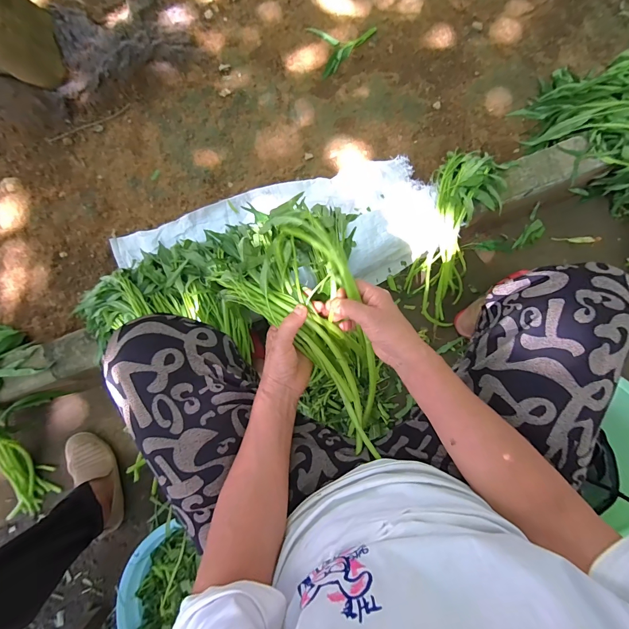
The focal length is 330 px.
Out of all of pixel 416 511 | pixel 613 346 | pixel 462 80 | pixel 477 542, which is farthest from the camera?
pixel 462 80

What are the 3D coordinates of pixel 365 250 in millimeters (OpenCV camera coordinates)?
(114, -143, 727)

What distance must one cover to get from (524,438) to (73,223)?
1022 millimetres

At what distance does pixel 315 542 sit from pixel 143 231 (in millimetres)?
782

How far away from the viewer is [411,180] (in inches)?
33.09

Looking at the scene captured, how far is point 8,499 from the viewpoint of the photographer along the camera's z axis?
29.43 inches

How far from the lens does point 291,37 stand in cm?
96.7

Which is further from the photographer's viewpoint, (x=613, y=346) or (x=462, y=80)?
(x=462, y=80)

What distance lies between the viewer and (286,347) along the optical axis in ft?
1.31

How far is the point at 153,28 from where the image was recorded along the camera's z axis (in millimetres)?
904

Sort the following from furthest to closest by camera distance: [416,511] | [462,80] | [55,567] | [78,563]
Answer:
[462,80] → [78,563] → [55,567] → [416,511]

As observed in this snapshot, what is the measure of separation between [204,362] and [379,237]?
0.49 meters

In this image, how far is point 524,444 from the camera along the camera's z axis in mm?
348

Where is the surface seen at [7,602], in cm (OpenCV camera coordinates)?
(-43.2, 40.5, 45.8)

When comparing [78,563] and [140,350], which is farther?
[78,563]

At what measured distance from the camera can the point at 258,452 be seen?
369mm

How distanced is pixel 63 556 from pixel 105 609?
0.27 m

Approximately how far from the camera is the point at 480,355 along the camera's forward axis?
1.423 feet

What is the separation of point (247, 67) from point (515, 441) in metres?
1.11

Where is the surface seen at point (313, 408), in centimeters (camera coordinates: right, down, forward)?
(-0.2, 21.6, 74.8)

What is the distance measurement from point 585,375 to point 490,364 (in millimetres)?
91

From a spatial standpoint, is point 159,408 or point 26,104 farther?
point 26,104

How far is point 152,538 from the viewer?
663 millimetres
